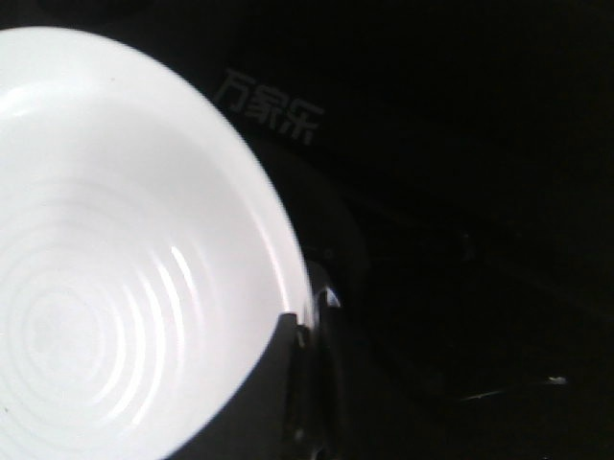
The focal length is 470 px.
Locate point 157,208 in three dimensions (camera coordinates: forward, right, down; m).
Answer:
(0.133, -0.041, -0.003)

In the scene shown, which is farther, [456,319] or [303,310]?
[456,319]

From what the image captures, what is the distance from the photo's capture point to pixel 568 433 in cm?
15.5

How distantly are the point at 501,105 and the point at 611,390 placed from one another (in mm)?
101

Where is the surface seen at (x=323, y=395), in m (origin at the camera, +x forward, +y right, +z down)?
(0.094, 0.004, 0.035)

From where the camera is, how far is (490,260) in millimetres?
164

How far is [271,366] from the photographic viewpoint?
86 millimetres

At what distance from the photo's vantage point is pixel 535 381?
0.159 m

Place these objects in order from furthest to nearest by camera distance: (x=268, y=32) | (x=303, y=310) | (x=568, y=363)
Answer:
(x=268, y=32)
(x=568, y=363)
(x=303, y=310)

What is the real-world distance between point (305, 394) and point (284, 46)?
136 mm

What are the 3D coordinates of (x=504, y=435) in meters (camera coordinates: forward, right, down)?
(0.160, 0.067, 0.073)

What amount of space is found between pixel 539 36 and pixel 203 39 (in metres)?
0.124

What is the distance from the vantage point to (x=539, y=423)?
0.517 feet

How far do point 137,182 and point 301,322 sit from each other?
2.48 inches

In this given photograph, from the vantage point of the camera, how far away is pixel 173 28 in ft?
0.635

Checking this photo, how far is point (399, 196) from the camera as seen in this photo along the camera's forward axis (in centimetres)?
17.2

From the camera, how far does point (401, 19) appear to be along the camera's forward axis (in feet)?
0.570

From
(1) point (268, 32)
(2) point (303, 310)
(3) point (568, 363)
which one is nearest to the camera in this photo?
(2) point (303, 310)

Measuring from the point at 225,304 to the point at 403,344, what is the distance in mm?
72

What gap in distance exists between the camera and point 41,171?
13.5 centimetres

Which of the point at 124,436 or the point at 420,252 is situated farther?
the point at 420,252

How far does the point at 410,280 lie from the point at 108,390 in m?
0.103

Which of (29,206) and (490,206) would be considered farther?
(490,206)
